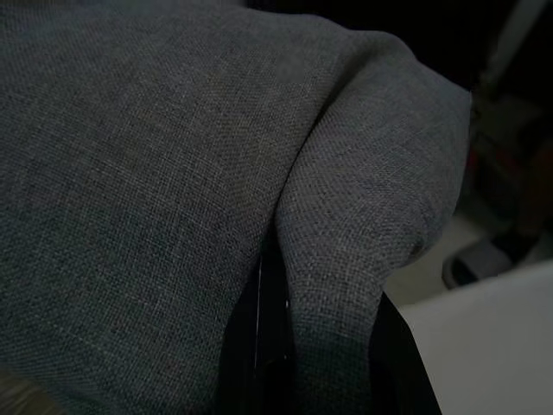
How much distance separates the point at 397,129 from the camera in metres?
0.103

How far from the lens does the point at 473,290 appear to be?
426mm

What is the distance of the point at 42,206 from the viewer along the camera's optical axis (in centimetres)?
7.3

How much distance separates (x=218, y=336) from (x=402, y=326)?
39 mm

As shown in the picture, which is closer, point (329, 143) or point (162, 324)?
point (162, 324)

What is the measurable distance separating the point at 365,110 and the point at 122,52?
2.76 inches

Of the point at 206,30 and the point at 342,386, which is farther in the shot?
the point at 206,30

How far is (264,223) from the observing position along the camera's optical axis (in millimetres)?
88

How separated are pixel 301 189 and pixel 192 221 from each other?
28 mm

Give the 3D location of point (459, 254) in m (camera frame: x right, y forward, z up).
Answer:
(0.488, 0.943, -0.141)

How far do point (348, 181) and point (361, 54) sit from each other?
0.062 metres

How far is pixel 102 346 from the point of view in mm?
72

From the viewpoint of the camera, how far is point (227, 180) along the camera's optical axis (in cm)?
8.6

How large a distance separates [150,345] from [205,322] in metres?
0.012

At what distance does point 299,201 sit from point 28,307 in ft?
0.201

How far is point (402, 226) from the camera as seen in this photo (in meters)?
0.078

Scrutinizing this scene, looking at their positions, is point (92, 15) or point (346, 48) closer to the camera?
point (92, 15)

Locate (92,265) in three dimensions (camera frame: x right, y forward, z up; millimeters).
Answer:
(-39, 73, -13)

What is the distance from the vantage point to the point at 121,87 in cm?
8.7

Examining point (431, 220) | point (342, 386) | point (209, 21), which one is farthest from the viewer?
point (209, 21)

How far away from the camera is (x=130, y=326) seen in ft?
0.239

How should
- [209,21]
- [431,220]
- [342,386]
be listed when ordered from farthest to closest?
[209,21], [431,220], [342,386]

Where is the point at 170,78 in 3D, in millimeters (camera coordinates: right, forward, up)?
(-28, 92, 32)
